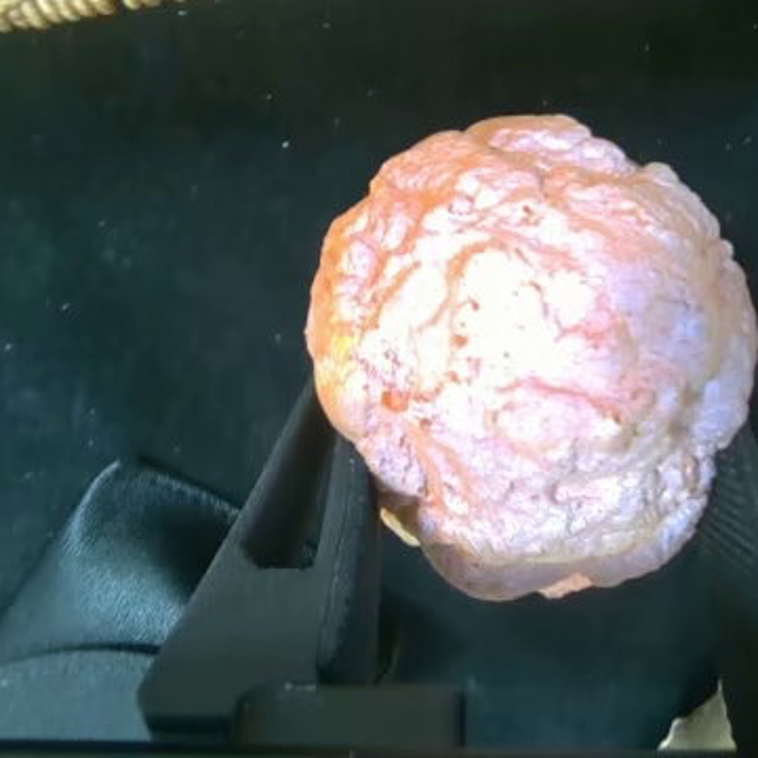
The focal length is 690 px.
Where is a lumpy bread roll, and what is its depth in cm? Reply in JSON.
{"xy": [533, 316], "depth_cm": 7.6}
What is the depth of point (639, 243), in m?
0.079
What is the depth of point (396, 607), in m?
0.156
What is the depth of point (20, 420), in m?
0.138
